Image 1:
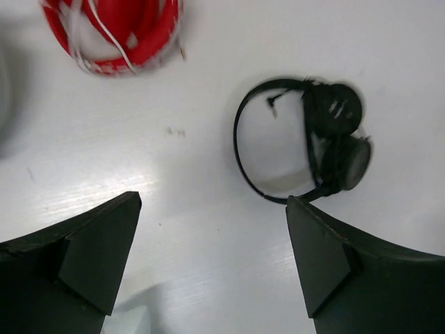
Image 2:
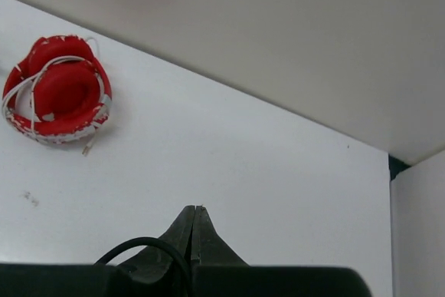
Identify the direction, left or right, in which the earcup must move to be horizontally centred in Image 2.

Right

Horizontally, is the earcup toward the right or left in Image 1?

Right

